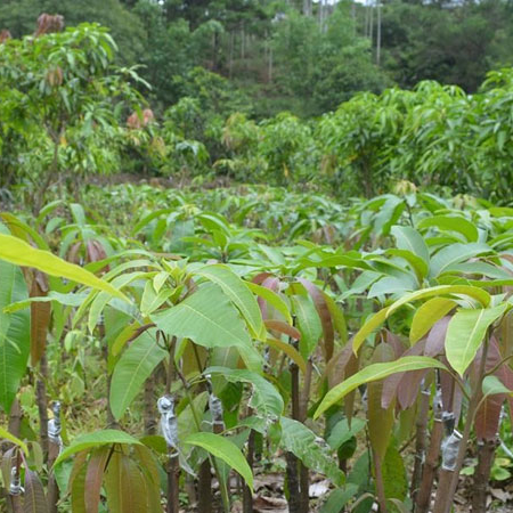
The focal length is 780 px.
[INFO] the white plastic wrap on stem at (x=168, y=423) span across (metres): 0.02
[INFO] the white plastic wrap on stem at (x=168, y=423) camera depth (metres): 0.78
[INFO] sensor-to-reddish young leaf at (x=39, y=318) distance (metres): 0.95
